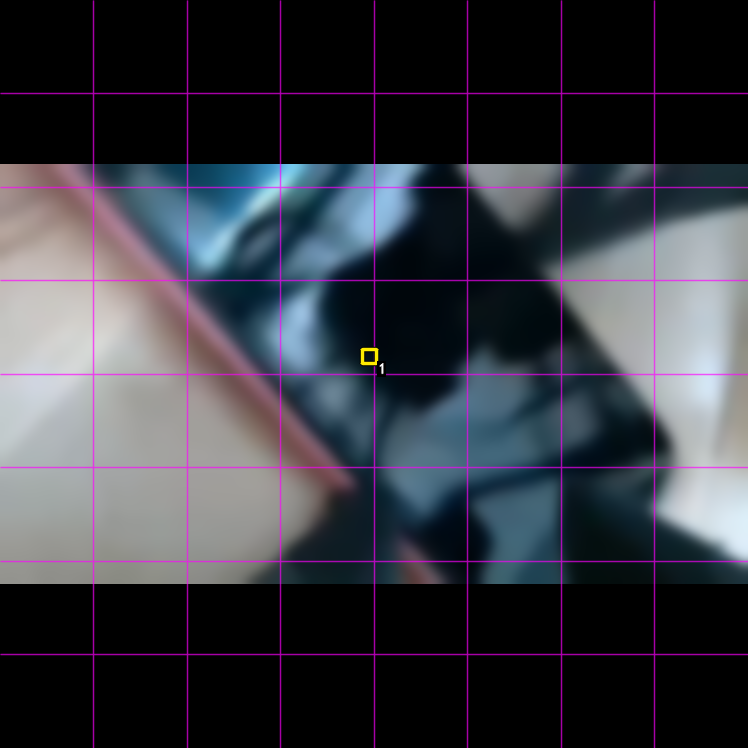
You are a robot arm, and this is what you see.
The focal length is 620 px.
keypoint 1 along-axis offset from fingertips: 1.4 centimetres
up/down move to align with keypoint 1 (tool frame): up 2.4 centimetres
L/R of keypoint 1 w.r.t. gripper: left
